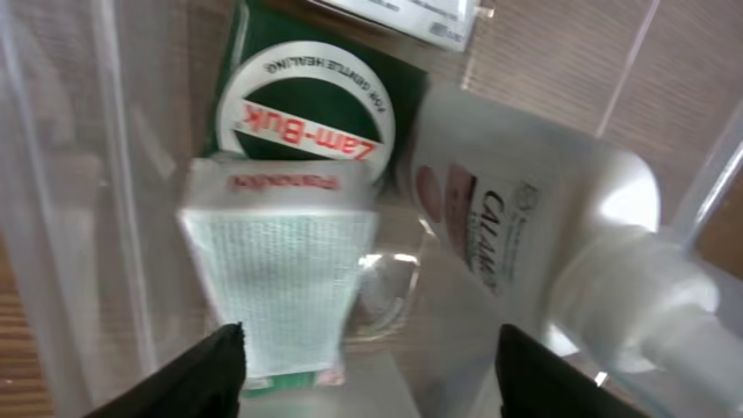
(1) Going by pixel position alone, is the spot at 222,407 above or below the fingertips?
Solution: below
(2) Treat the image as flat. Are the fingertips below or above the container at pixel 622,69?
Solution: below
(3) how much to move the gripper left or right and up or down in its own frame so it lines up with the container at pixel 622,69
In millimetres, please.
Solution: right 128 mm, then up 53 mm
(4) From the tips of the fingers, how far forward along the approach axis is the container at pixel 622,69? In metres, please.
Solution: 0.131 m
